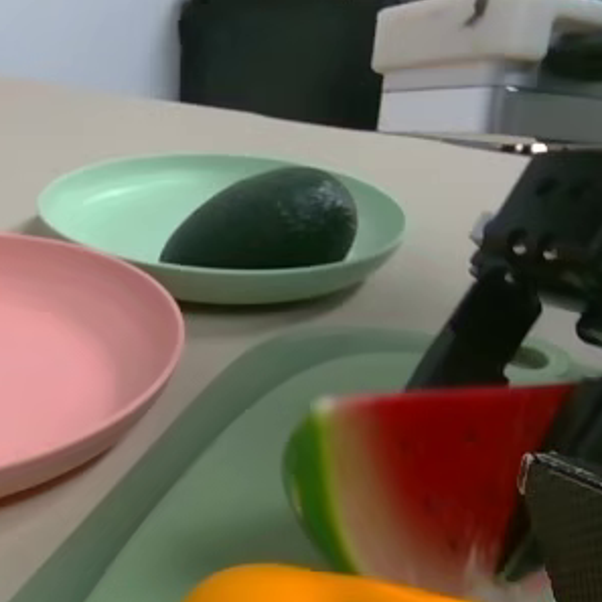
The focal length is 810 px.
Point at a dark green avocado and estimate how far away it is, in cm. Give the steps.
Pixel: (282, 217)
Endpoints: (183, 224), (355, 213)
Apparent size = √((355 − 183)² + (224 − 213)²) = 172 px
Physical size ≈ 8.0 cm
Distance = focal length × physical size / apparent size = 810 × 8.0 / 172 = 37.7 cm
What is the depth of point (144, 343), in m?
0.308
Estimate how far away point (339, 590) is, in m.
0.144
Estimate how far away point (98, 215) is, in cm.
46.6
